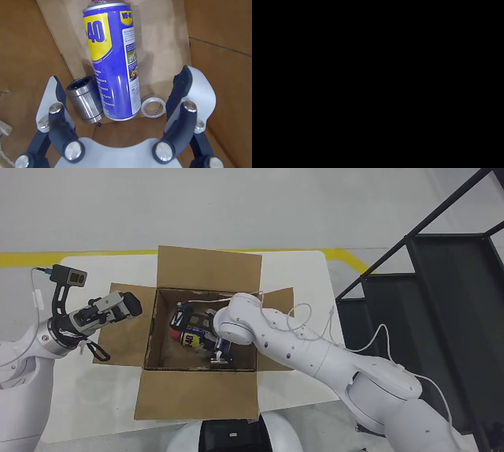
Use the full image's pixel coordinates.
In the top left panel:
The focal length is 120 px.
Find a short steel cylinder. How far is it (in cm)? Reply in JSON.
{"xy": [84, 99], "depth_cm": 19.0}
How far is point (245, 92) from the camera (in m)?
0.101
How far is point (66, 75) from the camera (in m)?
0.214
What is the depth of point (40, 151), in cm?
7.1
